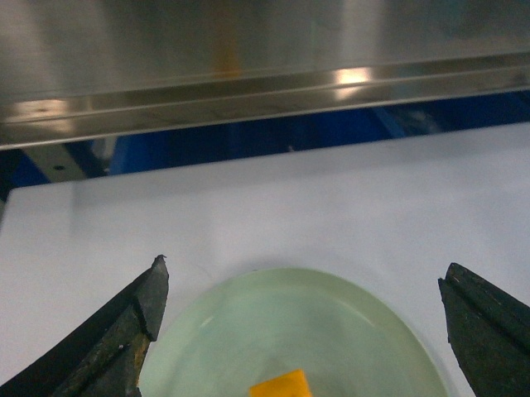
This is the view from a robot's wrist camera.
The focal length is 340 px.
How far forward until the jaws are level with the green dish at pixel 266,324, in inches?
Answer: 2.9in
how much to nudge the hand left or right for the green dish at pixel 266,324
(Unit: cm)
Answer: 1.2cm to the left
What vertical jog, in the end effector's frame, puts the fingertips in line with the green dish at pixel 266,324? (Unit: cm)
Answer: 10.8cm down
